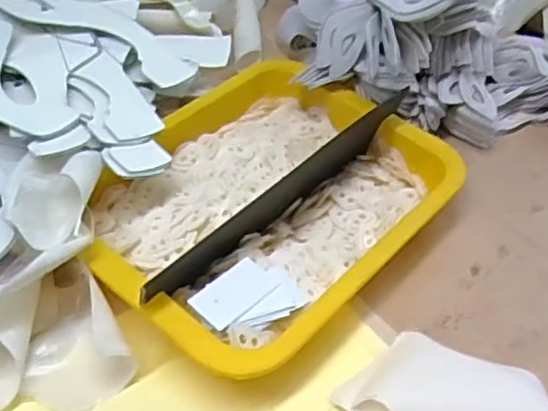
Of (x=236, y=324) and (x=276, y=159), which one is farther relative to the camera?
(x=276, y=159)

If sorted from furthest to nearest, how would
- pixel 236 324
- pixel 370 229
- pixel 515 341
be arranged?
pixel 370 229
pixel 515 341
pixel 236 324

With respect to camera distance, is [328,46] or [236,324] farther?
[328,46]

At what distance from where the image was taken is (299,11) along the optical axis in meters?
0.543

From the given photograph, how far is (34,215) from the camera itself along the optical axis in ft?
1.261

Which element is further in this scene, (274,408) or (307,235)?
(307,235)

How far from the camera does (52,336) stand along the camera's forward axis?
399 millimetres

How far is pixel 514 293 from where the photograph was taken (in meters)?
0.446

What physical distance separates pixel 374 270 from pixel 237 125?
18.2 cm

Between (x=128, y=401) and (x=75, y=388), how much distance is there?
31 millimetres

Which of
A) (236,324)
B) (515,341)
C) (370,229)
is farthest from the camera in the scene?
(370,229)

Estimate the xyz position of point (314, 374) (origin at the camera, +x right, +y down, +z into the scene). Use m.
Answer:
(0.024, 0.101, 0.397)

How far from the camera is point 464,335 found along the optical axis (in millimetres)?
423

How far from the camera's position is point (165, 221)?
0.452 metres

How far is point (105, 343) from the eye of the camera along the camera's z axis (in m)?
0.372

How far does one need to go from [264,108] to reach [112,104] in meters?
0.128

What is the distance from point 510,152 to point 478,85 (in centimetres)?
6.2

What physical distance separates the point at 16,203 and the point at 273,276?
156mm

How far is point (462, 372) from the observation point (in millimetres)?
401

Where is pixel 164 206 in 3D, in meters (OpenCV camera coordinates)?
(-0.075, 0.001, 0.460)

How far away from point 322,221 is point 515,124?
0.220 m

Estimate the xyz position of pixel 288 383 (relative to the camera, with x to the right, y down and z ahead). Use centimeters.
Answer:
(0.8, 10.5, 39.3)

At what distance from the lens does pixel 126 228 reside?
445 millimetres
